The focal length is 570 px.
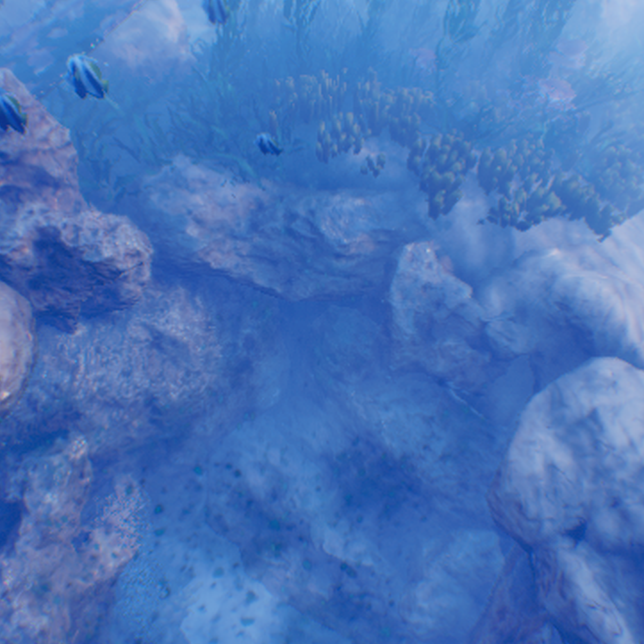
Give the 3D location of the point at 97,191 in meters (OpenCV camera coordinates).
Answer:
(-4.04, -2.35, 10.12)

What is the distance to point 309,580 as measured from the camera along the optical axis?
1200cm

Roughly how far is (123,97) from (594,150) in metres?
10.4

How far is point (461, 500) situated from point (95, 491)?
22.3 feet

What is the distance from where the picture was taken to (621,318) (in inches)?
361

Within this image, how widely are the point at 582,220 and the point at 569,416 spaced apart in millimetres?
4349

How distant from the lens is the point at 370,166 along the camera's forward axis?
35.4 ft

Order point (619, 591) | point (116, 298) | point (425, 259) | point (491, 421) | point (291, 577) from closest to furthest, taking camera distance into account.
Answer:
point (619, 591)
point (116, 298)
point (425, 259)
point (491, 421)
point (291, 577)

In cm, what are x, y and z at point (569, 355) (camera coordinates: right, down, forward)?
(418, 55, 971)

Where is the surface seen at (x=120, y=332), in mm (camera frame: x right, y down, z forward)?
(-3361, 163, 9469)

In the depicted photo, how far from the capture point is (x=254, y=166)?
11064 millimetres

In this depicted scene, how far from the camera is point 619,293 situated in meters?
9.33

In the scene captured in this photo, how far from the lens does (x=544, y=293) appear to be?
9.69m

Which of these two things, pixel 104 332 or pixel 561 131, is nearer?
pixel 104 332

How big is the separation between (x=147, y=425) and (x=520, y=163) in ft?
28.9

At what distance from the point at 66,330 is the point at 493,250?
7.44m

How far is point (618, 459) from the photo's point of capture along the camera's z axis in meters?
8.05

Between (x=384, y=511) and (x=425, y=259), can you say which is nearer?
(x=425, y=259)

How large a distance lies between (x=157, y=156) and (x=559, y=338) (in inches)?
315

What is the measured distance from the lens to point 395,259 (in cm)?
1021

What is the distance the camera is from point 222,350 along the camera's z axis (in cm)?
1092

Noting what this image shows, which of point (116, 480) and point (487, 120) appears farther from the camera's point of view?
point (487, 120)

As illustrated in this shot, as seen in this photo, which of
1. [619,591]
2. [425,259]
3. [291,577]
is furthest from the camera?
[291,577]
